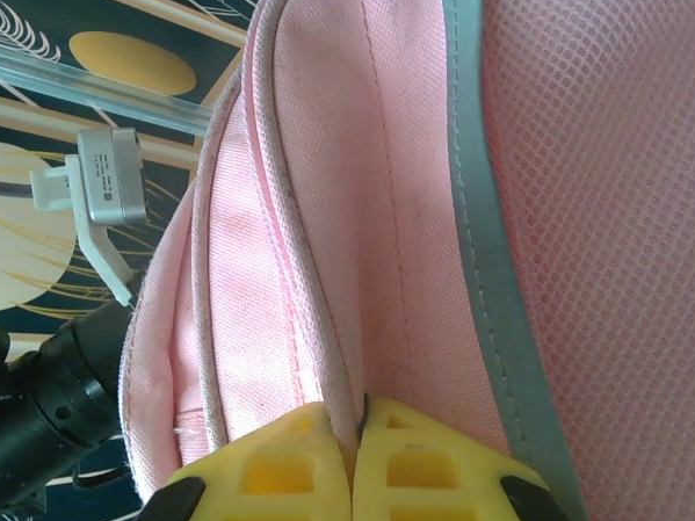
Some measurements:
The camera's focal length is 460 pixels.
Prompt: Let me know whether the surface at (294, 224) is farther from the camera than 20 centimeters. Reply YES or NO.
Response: NO

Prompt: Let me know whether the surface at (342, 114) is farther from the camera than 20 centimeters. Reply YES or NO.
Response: NO

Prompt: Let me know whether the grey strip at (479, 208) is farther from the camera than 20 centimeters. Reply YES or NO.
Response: NO

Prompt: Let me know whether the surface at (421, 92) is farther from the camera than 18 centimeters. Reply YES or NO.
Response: NO

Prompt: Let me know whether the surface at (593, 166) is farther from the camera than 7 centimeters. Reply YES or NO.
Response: YES

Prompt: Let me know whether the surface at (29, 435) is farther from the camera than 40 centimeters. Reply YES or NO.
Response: NO

